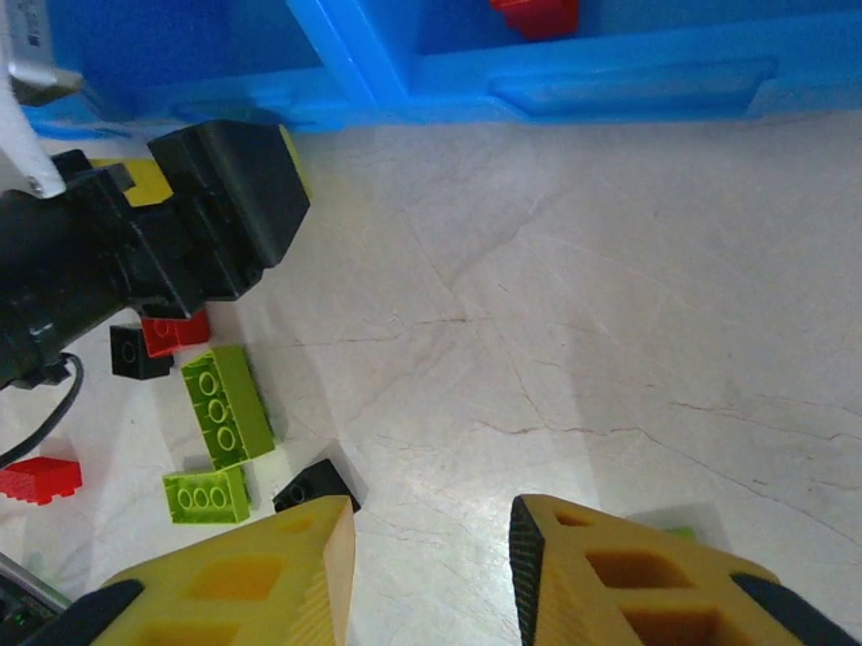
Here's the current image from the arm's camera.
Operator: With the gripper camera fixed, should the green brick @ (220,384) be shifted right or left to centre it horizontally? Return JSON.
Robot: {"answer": "right"}
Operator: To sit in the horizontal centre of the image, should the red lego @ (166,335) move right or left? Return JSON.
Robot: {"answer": "right"}
